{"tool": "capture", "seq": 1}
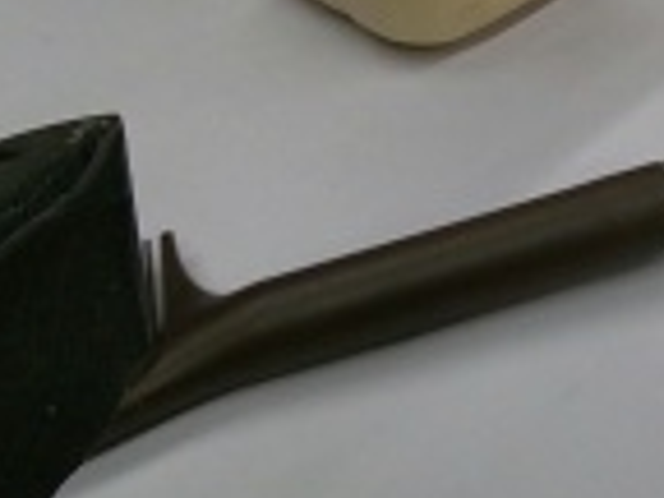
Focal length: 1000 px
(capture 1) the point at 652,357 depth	195 millimetres
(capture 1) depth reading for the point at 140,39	300 millimetres
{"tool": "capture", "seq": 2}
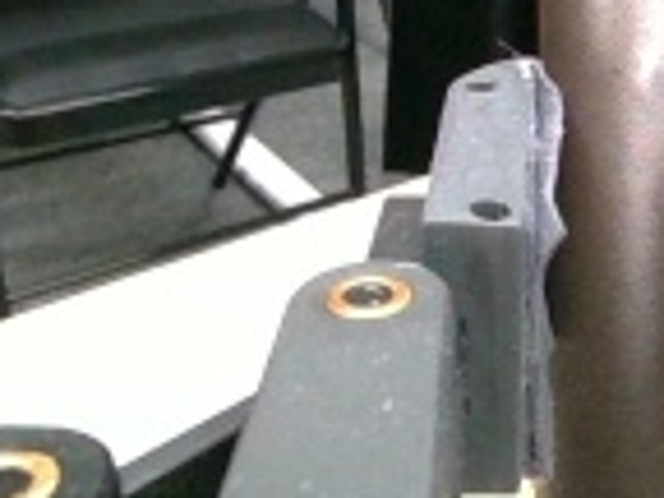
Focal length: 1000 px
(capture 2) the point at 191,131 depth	1740 millimetres
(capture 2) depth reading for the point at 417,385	66 millimetres
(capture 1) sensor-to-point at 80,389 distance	90 millimetres
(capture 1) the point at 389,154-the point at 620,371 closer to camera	the point at 620,371
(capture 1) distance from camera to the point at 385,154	249 millimetres
